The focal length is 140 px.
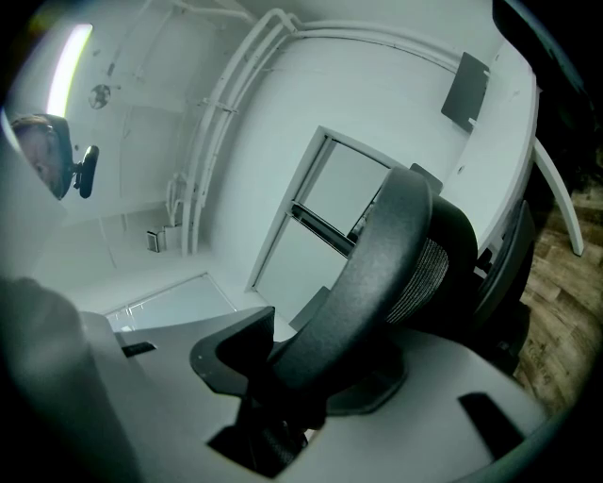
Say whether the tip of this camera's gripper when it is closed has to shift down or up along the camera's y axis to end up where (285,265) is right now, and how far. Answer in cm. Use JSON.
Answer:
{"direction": "down", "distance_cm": 24.5}

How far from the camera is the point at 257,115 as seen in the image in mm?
1184

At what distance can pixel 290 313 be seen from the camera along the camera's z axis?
171.0cm

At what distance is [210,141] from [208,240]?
4.914ft

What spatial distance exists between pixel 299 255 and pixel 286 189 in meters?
0.66

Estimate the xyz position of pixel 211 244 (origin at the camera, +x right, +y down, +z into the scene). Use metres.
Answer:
(-1.453, 0.092, 2.080)

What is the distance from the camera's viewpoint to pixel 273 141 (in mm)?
1163

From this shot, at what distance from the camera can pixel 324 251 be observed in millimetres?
1313

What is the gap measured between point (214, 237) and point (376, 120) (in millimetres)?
2357

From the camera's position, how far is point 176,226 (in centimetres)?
166.5

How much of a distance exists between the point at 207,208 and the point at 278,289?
1.60 m

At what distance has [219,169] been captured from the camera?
163.0 cm

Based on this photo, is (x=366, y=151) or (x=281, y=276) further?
(x=281, y=276)

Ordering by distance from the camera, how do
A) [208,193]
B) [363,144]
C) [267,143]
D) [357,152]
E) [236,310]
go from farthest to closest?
[208,193]
[236,310]
[267,143]
[357,152]
[363,144]

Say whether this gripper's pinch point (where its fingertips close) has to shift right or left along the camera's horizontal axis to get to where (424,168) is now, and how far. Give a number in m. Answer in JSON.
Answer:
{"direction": "right", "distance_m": 0.784}

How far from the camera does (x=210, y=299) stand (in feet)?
5.14

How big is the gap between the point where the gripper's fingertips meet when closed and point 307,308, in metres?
1.33

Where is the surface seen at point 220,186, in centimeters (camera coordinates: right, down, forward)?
(-105.8, -69.6, 166.7)

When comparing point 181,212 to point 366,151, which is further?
point 181,212

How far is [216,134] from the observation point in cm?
116.7

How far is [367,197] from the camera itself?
3.516 feet

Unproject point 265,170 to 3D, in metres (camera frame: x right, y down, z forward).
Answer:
(-0.349, -0.665, 1.275)

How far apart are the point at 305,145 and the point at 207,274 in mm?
2034

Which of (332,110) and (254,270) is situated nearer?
(332,110)

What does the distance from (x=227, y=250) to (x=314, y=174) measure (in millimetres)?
1512

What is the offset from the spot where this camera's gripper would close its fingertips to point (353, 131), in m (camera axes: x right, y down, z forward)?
(0.380, -0.817, 0.731)

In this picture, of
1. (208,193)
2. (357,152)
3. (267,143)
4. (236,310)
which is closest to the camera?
(357,152)
